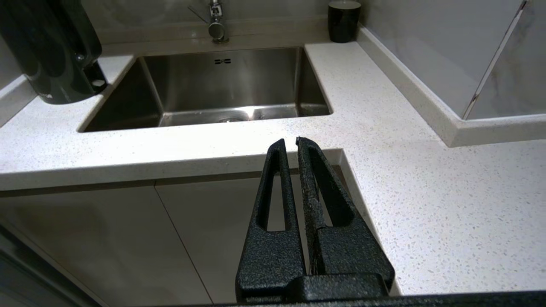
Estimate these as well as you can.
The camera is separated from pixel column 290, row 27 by 0.89 meters.
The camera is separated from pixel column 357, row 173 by 0.43 meters.
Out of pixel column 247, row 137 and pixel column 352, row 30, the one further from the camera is pixel column 352, row 30.
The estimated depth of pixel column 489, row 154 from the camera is 0.45 meters.
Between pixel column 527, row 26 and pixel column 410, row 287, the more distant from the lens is pixel column 527, row 26.
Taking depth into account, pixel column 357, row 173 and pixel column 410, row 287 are 0.17 meters apart.
